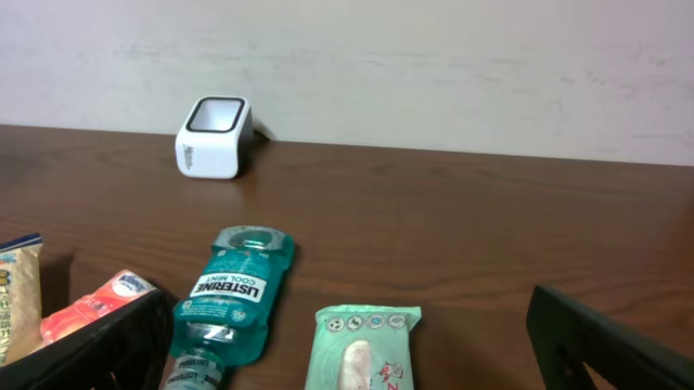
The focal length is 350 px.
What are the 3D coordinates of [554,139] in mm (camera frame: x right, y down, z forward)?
(345, -89, 572)

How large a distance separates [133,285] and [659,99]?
2.380 ft

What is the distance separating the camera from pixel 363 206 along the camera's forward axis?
0.446 metres

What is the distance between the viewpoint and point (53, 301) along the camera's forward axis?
11.97 inches

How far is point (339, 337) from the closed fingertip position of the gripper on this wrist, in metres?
0.164

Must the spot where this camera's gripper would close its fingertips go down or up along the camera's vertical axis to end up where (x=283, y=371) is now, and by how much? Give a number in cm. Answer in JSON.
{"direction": "down", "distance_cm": 9.5}

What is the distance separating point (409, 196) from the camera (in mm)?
469

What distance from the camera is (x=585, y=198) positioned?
18.67 inches

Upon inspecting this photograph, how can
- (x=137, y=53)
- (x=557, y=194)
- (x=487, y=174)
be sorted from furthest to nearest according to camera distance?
(x=137, y=53), (x=487, y=174), (x=557, y=194)

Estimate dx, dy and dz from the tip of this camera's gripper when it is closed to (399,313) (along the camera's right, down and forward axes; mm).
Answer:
(41, 53, 162)

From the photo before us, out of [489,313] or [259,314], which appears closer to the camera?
[259,314]

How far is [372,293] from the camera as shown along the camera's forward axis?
1.053 feet

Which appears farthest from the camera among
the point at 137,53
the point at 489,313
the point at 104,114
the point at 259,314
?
the point at 104,114

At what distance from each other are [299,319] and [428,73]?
0.416 m

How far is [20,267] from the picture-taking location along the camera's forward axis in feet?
0.937

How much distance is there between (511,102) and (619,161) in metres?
0.218

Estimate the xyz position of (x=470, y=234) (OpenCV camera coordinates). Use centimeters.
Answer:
(14.4, 4.7, 40.1)

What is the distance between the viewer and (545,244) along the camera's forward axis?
388mm

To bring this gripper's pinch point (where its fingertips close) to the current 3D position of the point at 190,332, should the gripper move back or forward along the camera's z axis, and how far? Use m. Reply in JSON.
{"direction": "forward", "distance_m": 0.147}

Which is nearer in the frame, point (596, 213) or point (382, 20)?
point (596, 213)

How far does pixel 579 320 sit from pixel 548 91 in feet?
1.843

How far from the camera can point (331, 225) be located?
41.0 cm

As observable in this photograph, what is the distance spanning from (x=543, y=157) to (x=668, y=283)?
28.9cm

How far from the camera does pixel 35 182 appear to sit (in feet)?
1.582

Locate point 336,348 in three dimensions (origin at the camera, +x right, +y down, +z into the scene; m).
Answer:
(-0.005, 0.105, 0.238)

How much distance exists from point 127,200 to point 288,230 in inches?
8.70

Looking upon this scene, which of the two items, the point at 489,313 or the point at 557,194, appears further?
the point at 557,194
